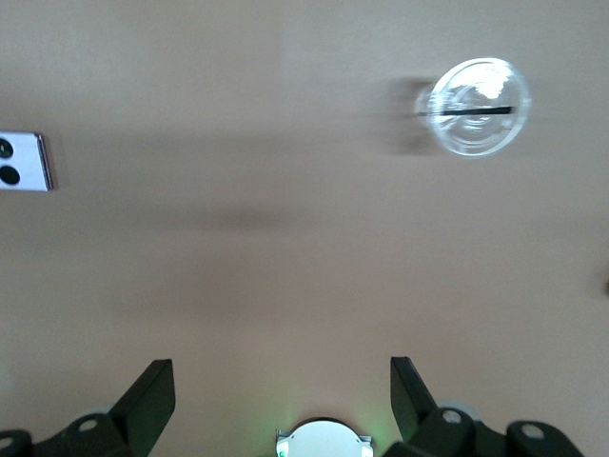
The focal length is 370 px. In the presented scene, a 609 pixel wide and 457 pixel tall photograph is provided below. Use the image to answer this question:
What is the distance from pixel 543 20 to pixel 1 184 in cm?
79.2

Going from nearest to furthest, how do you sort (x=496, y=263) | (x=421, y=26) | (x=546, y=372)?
(x=421, y=26) < (x=496, y=263) < (x=546, y=372)

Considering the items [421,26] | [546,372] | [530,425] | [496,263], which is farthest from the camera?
[546,372]

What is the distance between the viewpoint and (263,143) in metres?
0.529

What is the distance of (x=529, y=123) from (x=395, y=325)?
0.366 meters

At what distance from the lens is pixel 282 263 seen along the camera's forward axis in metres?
0.593

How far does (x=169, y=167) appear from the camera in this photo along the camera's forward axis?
1.798 feet

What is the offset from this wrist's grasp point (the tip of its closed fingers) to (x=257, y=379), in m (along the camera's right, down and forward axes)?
(-0.080, 0.215, 0.512)

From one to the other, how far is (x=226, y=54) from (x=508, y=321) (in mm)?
601

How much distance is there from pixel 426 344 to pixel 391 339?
6.2 cm

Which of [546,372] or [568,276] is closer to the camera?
[568,276]

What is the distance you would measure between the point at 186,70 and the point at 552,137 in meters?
0.513

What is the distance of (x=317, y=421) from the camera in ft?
2.285

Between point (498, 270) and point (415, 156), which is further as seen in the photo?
point (498, 270)

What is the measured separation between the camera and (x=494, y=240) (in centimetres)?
56.3

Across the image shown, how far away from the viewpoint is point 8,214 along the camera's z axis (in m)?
0.588

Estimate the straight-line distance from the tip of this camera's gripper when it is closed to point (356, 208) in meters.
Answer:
0.412

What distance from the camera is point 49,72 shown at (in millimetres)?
510

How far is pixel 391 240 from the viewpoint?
57.1 cm

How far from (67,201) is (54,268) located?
0.418ft

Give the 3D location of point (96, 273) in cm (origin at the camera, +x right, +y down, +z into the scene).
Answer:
(-35.5, 7.4, 61.7)

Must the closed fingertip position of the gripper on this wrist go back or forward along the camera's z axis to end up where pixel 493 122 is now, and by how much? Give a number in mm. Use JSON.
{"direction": "forward", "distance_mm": 207}

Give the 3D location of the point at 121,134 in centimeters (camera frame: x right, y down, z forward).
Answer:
(-27.2, -14.0, 53.5)

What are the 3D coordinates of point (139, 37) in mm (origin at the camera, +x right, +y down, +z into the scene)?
(-225, -259, 490)

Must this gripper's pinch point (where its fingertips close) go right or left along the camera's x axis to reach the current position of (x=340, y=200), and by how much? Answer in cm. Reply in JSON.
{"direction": "right", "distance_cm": 6.1}

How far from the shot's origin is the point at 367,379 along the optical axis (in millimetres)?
664

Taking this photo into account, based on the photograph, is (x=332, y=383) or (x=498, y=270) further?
(x=332, y=383)
